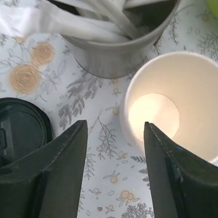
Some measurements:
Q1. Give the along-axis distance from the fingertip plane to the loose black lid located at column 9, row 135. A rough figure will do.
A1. 7 centimeters

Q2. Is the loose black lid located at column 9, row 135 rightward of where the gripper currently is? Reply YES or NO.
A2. NO

